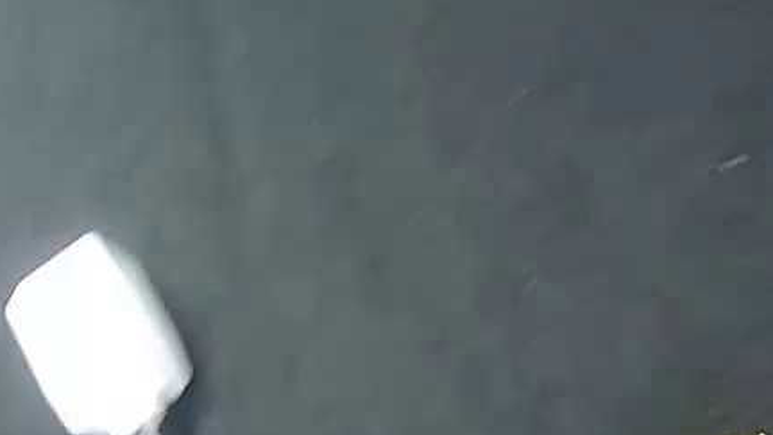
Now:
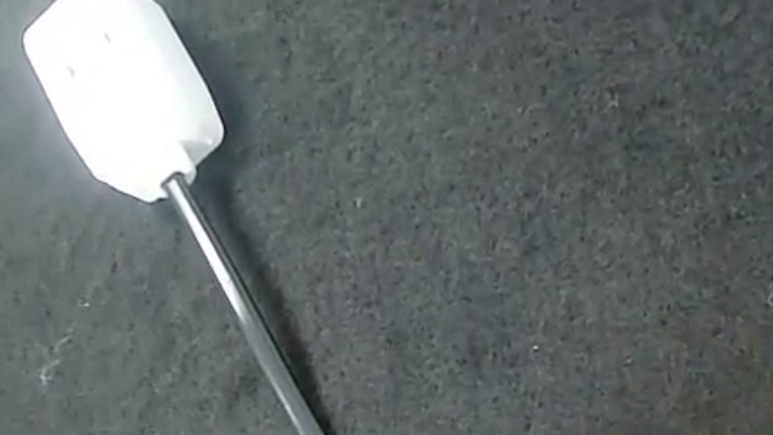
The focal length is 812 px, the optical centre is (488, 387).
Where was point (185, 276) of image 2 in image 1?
out of view
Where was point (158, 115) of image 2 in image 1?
[135, 369]
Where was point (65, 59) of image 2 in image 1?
[51, 313]
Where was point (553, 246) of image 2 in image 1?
out of view
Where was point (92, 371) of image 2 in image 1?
out of view
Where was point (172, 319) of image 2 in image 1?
out of view
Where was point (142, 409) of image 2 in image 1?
out of view
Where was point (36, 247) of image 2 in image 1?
out of view
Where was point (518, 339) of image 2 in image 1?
out of view
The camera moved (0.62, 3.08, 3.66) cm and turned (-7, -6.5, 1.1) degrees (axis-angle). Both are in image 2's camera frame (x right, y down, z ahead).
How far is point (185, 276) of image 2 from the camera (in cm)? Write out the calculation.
Same point in image 1: out of view, so can't triangulate
Depth by eye ≈ 19.2 cm
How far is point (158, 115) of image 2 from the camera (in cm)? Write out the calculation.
Same point in image 1: (135, 369)
Lens distortion: small
With the camera's turn undone = (135, 369) rotated by (7, 6.5, -1.1) degrees = (236, 277)
Shift in y = 277 − 115 = 162 px
Pixels from centre = 277 − 387 = -110 px
Depth = (focal length × move down − pixels from centre × move ahead) ÷ shift = (812 × 3.08 − (-110) × 3.66) ÷ 162 = (2500.96 − (-402.6)) ÷ 162 = 2903.56 ÷ 162 = 17.9 cm
